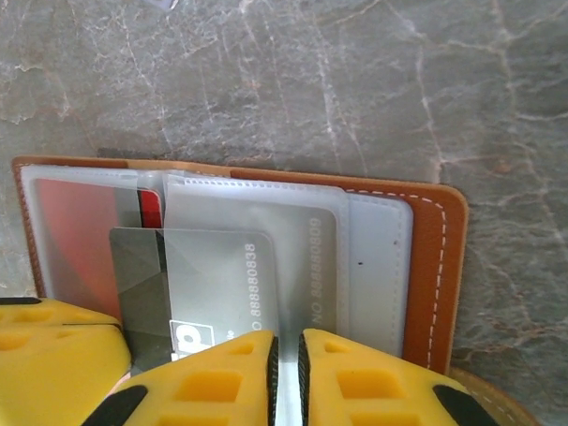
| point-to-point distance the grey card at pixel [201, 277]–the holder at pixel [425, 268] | 58 millimeters |
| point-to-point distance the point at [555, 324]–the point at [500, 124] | 39 millimeters |
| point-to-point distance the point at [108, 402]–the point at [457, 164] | 75 millimeters |
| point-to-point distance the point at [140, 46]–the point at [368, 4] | 74 millimeters |
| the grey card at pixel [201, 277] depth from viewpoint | 101 millimeters |
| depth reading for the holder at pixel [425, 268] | 78 millimeters |
